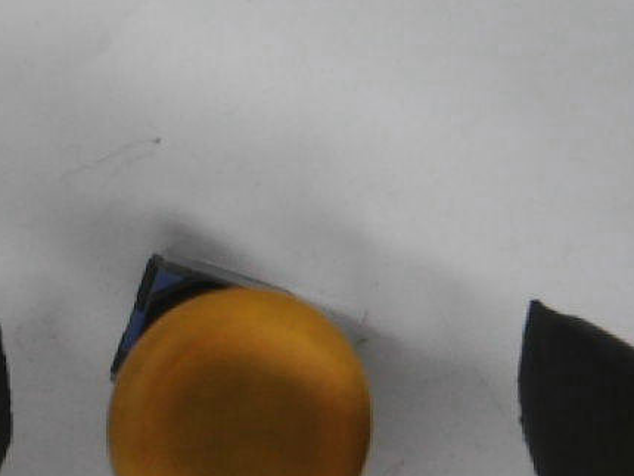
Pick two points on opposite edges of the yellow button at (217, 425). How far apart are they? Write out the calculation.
Real span: about 3.8 cm
Edges: (109, 425), (369, 425)
Apparent span = 369 - 109 = 260 px
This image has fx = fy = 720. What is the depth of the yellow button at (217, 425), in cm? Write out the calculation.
Depth = focal length * real span / apparent span = 720 * 3.8 / 260 = 10.5 cm
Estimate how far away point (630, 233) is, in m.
0.194
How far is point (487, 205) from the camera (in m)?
0.188
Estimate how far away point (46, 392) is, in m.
0.173
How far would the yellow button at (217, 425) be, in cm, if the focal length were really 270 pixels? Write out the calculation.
Depth = focal length * real span / apparent span = 270 * 3.8 / 260 = 3.9 cm
